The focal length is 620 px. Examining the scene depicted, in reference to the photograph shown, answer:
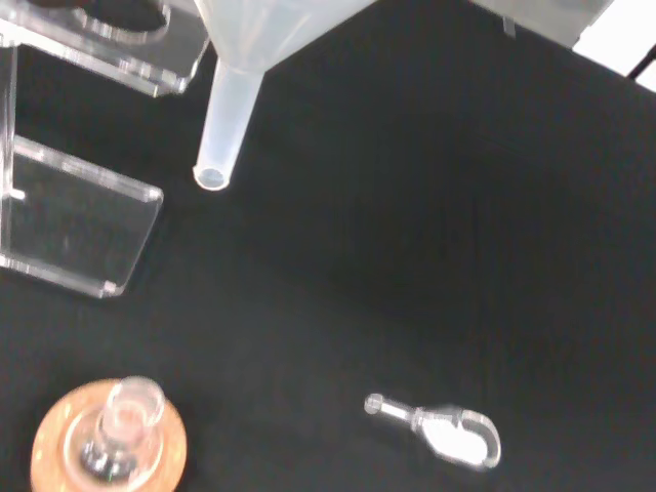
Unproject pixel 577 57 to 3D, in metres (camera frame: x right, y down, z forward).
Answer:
(0.359, -0.276, 0.920)

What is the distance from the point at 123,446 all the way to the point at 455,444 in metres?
0.242

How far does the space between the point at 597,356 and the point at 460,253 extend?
0.156 meters

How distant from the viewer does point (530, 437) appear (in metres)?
0.496

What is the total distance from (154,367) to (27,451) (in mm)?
85

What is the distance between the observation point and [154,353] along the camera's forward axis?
40.6cm

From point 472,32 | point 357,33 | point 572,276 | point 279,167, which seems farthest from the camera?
point 472,32

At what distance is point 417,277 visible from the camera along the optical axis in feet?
1.774

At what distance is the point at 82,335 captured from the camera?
39.3 cm

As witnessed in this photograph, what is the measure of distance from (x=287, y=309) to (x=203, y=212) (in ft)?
0.329

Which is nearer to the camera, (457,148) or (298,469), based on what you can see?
(298,469)

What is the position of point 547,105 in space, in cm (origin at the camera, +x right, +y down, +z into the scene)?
(27.7, -18.2, 80.7)

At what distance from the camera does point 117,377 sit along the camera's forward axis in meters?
0.388

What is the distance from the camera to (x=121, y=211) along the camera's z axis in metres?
0.453

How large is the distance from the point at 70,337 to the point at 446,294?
11.95 inches

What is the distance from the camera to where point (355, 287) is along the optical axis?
0.506 m

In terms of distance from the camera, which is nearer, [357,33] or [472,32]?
[357,33]

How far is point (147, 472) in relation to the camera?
33.2 centimetres

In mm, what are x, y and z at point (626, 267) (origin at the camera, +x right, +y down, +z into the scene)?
(317, 22, 677)

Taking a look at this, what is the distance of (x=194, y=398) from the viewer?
400mm

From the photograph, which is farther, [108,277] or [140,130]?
[140,130]

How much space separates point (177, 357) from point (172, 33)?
0.209 meters

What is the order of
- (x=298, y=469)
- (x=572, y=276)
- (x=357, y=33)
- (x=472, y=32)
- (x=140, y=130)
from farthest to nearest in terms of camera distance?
(x=472, y=32) > (x=357, y=33) > (x=572, y=276) > (x=140, y=130) > (x=298, y=469)
